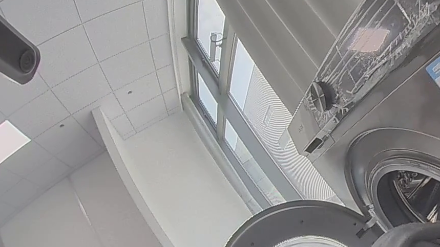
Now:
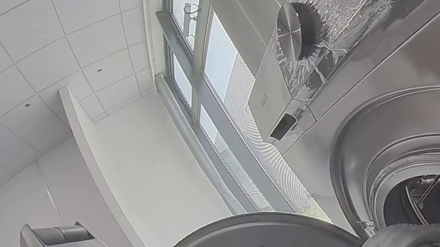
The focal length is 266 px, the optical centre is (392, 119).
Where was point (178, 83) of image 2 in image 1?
[203, 101]
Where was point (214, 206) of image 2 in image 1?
[240, 213]
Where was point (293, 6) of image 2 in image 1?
[318, 84]
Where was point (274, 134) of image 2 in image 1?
[307, 150]
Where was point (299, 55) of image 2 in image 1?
[324, 108]
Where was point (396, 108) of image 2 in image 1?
[375, 136]
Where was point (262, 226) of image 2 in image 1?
[302, 208]
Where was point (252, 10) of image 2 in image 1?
[277, 46]
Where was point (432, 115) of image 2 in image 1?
[391, 139]
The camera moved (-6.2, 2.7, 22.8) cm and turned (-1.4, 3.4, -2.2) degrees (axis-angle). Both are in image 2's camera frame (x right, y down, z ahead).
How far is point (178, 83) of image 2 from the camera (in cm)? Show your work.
Same point in image 1: (203, 101)
Lens distortion: too large to triangulate
Depth by eye ≈ 293.2 cm
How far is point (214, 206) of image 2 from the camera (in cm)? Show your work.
Same point in image 1: (240, 213)
Lens distortion: too large to triangulate
Depth by eye ≈ 289.8 cm
